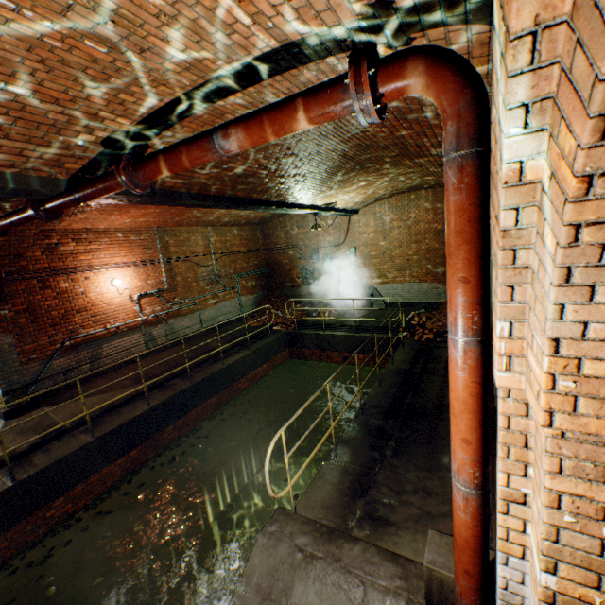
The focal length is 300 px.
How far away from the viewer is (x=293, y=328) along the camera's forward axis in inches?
496

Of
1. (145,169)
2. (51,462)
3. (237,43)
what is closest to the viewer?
(237,43)

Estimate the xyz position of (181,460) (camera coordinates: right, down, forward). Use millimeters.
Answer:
(-3208, 4181, 7988)

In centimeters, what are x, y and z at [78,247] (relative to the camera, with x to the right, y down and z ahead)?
(-587, -145, 794)

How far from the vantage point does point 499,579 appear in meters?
1.90

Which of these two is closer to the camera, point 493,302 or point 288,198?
point 493,302

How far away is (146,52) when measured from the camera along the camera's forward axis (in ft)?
6.78

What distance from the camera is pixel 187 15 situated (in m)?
1.78

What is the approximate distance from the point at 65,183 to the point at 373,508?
210 inches

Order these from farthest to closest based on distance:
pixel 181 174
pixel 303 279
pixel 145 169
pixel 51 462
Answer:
pixel 303 279, pixel 51 462, pixel 181 174, pixel 145 169

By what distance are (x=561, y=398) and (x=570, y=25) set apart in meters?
1.26

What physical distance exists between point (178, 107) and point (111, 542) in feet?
27.5

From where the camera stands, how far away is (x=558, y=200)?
3.15 ft

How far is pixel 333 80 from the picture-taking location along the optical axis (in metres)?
1.80

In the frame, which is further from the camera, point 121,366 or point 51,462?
point 121,366

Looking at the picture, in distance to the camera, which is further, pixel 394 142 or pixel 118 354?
pixel 118 354

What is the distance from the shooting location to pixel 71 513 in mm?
5828

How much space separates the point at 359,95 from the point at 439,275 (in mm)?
10574

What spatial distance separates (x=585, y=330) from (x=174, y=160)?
2880 millimetres

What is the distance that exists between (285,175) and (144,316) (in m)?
6.63

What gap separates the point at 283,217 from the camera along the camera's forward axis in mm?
13836

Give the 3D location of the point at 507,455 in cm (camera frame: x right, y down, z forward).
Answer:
(116, 87, 172)

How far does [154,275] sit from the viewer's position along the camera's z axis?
9.79 metres
